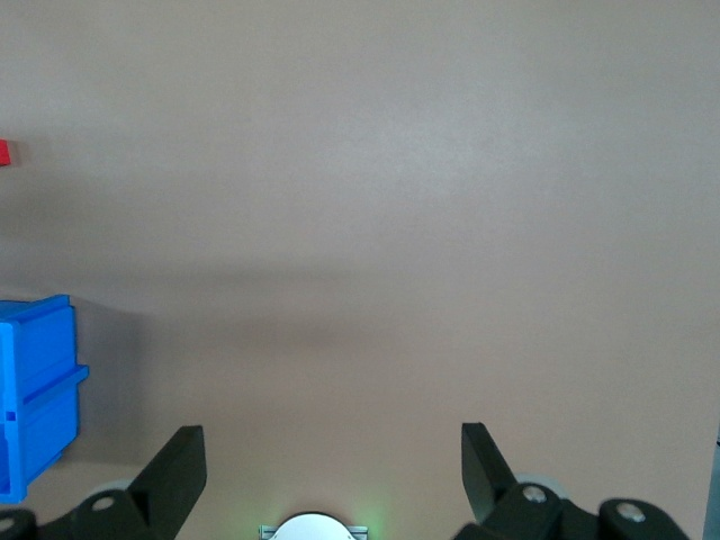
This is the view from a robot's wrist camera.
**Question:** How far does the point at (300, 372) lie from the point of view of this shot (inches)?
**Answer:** 27.8

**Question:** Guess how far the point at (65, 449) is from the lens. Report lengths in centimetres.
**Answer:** 72.8

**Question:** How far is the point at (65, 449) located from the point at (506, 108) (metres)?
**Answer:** 0.899

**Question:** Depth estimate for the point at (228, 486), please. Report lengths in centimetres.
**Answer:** 74.1

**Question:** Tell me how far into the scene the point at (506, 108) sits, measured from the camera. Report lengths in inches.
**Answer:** 25.1

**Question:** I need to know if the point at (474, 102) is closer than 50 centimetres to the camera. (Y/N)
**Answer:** N

